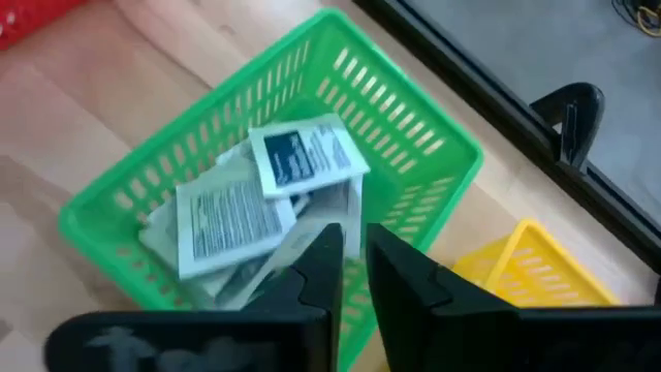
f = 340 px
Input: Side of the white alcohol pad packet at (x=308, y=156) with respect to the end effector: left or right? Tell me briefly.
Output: Going by the photo, left.
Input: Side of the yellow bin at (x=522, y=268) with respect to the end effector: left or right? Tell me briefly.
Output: Going by the photo, right.
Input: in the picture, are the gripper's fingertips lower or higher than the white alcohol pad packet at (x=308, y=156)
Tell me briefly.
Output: In the picture, the gripper's fingertips appear lower than the white alcohol pad packet at (x=308, y=156).
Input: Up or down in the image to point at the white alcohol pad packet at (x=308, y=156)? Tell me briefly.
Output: Up, in its own frame.
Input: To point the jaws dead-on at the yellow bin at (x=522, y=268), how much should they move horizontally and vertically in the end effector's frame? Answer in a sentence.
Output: It's 9.9 centimetres to the right and 5.5 centimetres down in the gripper's frame.
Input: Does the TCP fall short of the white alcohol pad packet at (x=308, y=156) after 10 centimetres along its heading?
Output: no
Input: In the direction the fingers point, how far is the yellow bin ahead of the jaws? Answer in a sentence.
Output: That'd be 6.5 centimetres.
